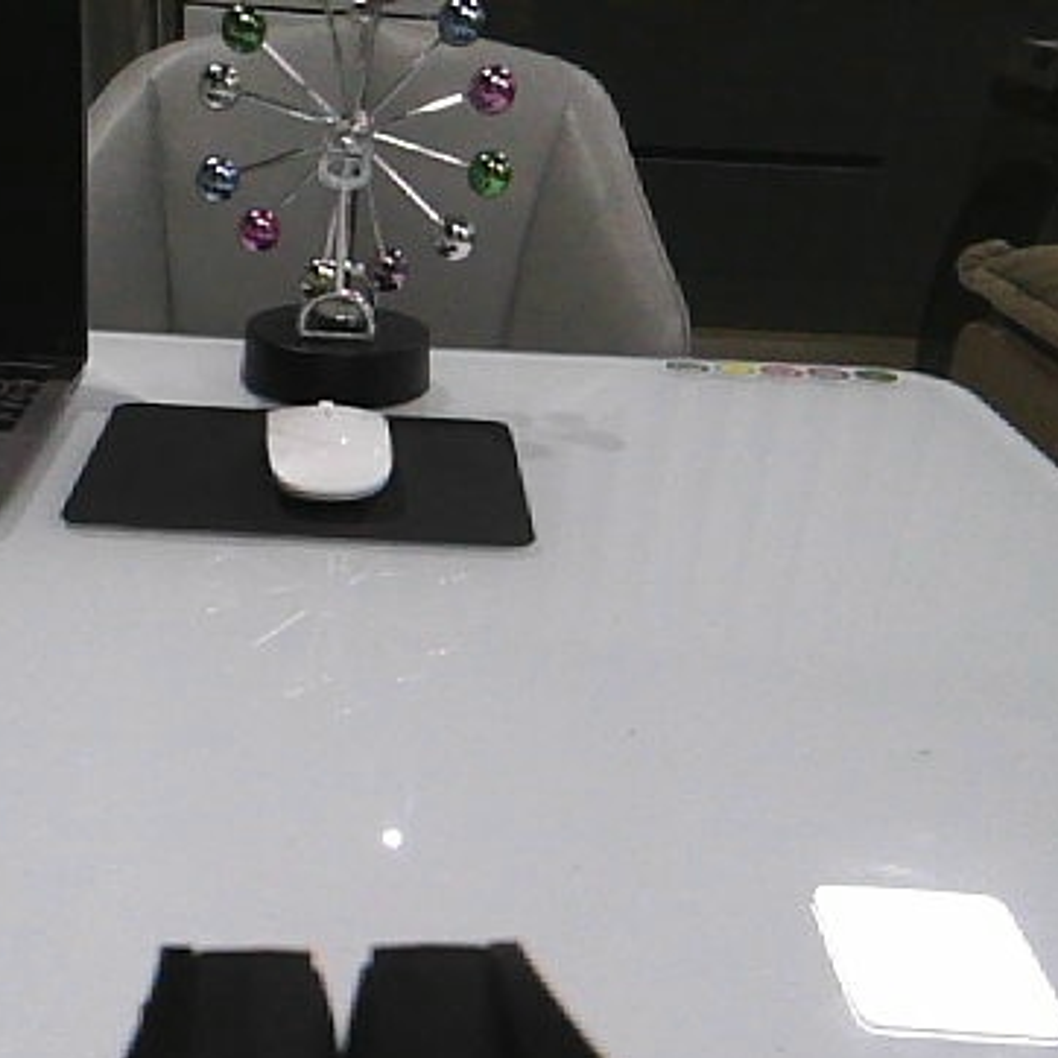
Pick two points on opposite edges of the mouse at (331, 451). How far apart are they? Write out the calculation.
Real size ≈ 5.6 cm
Endpoints: (267, 451), (390, 451)
Size in pixels = 390 − 267 = 123 px
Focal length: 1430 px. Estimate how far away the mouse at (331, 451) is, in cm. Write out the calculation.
Distance from the camera = focal length × real size ÷ size in pixels = 1430 × 5.6 ÷ 123 = 65.1 cm
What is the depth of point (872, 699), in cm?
51.9
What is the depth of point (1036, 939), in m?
0.404
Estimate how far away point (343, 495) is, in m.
0.634
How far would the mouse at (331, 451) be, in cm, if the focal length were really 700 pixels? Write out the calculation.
Distance from the camera = focal length × real size ÷ size in pixels = 700 × 5.6 ÷ 123 = 31.9 cm
